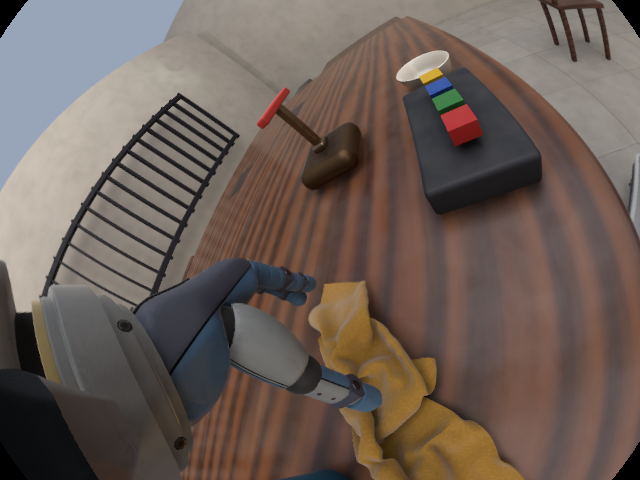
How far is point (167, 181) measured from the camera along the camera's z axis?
2050 millimetres

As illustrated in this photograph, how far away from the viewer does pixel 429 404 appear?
12.5 centimetres

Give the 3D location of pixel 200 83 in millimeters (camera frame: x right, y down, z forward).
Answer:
(-1807, -2366, 2543)

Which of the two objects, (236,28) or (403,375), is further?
(236,28)

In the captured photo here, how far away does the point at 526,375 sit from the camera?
0.089 m

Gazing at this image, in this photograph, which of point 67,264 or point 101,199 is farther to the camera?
point 101,199

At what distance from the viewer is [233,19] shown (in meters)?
2.481

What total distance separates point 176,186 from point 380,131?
2474 millimetres

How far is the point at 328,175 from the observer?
0.363 meters

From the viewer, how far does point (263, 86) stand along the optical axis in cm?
353.0

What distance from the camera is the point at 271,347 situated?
0.238 feet

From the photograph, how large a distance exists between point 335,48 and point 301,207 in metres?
4.132

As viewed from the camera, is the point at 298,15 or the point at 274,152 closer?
the point at 274,152

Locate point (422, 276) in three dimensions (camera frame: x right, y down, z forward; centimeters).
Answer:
(9.4, 3.3, 19.3)

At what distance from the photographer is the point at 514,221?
0.145 metres

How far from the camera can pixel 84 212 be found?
1.218m

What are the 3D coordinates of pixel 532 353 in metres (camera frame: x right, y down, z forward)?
(0.146, 0.078, 0.094)

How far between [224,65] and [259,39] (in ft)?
2.636

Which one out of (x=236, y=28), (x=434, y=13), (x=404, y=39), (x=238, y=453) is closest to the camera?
(x=238, y=453)

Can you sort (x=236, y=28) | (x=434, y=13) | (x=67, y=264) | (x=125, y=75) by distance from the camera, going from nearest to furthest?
(x=67, y=264)
(x=125, y=75)
(x=434, y=13)
(x=236, y=28)

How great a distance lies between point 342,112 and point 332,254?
42.4 cm

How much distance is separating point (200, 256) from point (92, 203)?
1760 millimetres

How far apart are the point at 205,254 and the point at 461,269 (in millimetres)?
921
